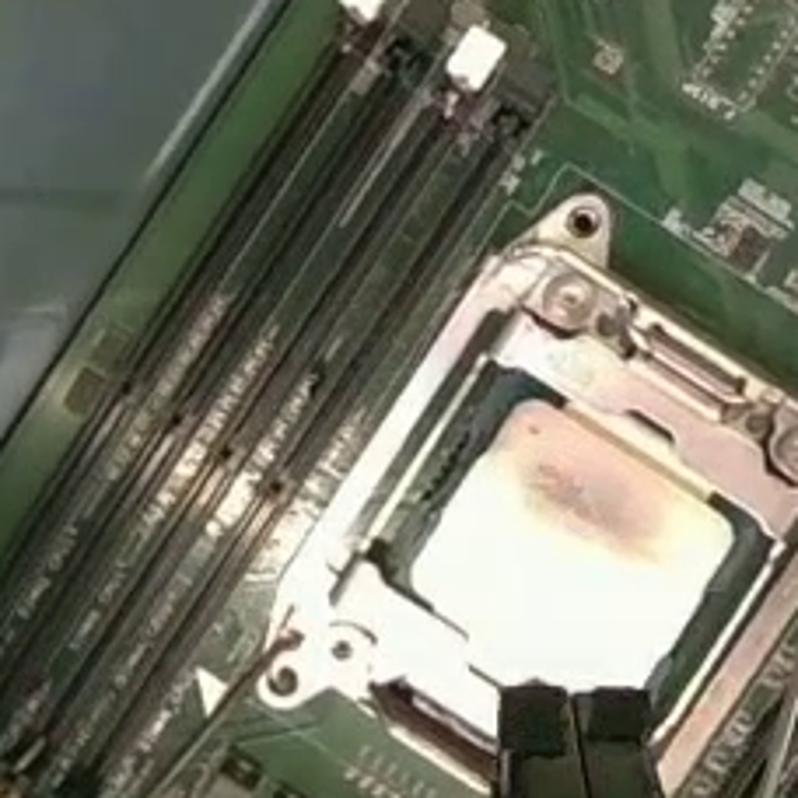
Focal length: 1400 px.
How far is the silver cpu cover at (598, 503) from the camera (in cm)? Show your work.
Actual size ≈ 8.2 cm
Edge pixels: (436, 754), (705, 340)
Size in the image = sqrt((705 - 436)^2 + (754 - 340)^2) = 494 px
Distance = focal length * actual size / size in the image = 1400 * 8.2 / 494 = 23.2 cm
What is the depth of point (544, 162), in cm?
23.8
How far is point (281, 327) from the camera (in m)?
0.237
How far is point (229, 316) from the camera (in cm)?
23.5
